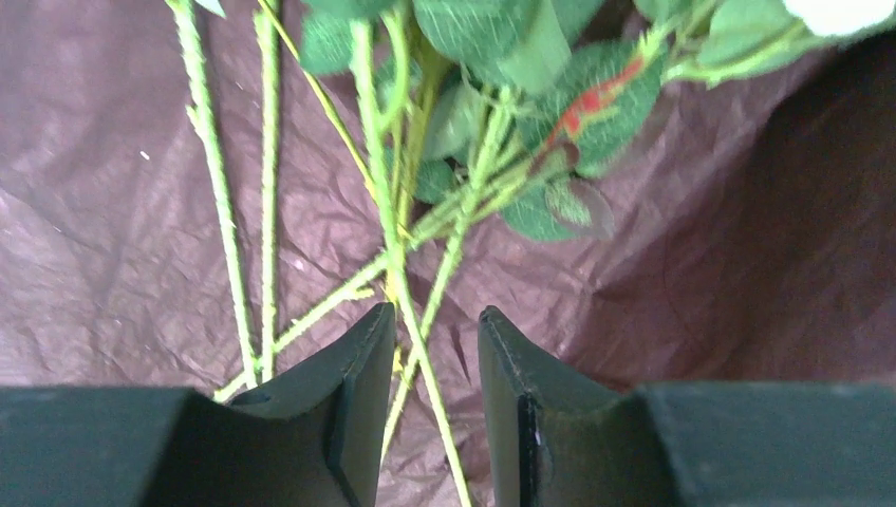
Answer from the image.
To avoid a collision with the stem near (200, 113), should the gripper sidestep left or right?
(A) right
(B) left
(A)
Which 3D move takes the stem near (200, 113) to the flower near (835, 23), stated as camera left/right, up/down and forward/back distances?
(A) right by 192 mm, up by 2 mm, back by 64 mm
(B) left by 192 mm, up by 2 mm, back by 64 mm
(A)
